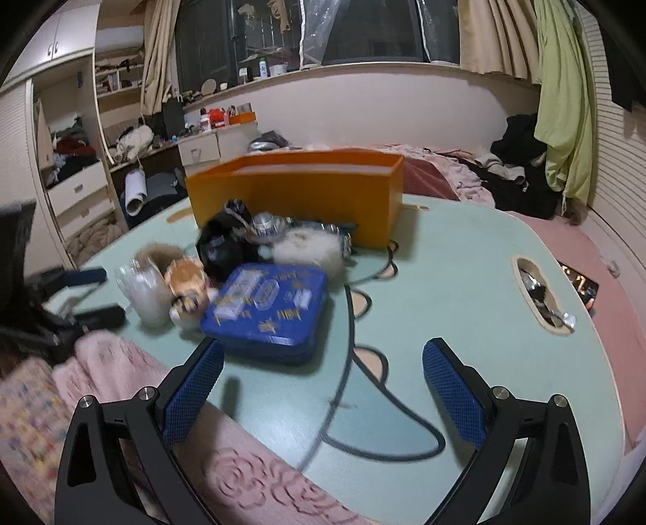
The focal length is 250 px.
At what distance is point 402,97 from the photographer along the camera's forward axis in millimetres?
1110

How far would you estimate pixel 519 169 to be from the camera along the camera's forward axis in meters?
0.857

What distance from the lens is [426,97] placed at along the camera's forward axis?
1.052m

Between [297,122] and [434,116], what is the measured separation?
33.74 inches

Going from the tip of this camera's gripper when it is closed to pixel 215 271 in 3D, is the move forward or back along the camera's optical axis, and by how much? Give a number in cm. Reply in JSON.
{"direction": "forward", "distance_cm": 4.1}

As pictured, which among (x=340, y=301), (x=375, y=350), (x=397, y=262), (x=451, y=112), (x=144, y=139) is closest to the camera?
(x=375, y=350)

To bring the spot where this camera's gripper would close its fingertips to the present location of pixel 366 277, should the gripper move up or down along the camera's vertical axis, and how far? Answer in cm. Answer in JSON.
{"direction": "up", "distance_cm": 3.1}

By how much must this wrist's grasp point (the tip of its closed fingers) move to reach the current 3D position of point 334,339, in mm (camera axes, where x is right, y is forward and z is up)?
(6, 6, -3)

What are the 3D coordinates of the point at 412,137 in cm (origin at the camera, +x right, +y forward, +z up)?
(52.6, 123.2, 76.9)

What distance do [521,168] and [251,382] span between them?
1.380 meters

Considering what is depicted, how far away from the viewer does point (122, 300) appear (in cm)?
17.4

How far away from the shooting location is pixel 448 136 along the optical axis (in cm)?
113.9

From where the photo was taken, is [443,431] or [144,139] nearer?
[443,431]

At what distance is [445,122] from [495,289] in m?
1.388

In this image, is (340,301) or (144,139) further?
(144,139)

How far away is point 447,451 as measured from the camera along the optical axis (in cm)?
7.4

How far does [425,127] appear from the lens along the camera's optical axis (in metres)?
1.165

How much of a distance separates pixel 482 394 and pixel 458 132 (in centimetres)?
150.8

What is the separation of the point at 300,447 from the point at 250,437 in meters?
0.022

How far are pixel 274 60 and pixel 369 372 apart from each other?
1.895 meters

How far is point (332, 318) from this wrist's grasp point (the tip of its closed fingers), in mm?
22

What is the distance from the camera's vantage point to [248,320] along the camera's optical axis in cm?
12.2

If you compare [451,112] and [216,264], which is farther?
[451,112]

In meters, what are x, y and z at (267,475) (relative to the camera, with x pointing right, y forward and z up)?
(-0.020, 0.068, -0.077)

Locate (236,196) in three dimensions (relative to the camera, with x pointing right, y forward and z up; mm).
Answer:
(-87, 237, 75)

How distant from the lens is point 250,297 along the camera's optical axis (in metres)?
0.136

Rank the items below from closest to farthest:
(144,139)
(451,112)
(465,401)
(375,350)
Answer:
1. (465,401)
2. (375,350)
3. (451,112)
4. (144,139)
